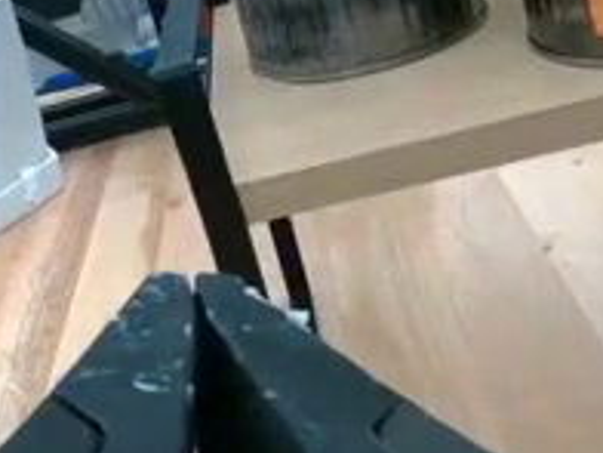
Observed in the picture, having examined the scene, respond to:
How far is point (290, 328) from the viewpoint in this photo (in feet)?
0.304

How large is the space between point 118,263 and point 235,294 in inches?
18.92

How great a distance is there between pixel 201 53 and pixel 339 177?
0.051 meters

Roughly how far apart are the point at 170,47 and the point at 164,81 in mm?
22

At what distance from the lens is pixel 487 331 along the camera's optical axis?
0.439 meters

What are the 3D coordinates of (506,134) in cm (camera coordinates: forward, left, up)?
(25.2, -4.7, 2.3)

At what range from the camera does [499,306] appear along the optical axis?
1.484 ft

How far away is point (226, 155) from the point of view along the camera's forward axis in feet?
0.890

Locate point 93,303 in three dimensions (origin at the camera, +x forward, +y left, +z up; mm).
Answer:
(534, 113, -42)

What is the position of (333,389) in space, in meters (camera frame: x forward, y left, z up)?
(0.079, -0.002, -0.012)

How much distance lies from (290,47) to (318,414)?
0.243 metres

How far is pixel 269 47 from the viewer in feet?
1.031

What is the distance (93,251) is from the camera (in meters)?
0.596

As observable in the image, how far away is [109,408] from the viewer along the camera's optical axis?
7.2 cm

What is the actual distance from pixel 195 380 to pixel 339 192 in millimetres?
171

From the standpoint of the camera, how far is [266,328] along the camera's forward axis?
9.2 cm

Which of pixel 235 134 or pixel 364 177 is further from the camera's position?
pixel 235 134

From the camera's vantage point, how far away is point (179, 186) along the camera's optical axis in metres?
0.654

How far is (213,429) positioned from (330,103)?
20.7 cm
